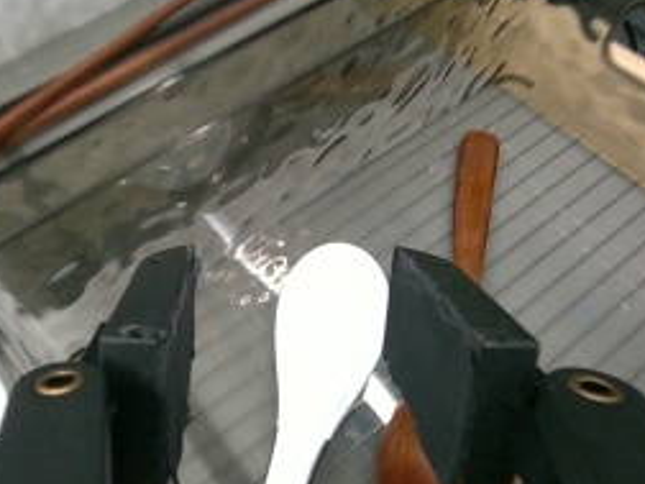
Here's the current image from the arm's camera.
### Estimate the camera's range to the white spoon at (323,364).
Approx. 194 millimetres.

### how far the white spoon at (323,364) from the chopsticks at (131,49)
Approx. 198 millimetres.

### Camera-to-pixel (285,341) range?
Approx. 198 millimetres.

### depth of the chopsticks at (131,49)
Approx. 285 millimetres.

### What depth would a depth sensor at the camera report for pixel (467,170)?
Approx. 252 millimetres.

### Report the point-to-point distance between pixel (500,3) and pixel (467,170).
Approx. 67 millimetres.

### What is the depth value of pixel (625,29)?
Approx. 244 millimetres.

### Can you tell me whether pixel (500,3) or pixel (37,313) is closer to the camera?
Pixel (37,313).

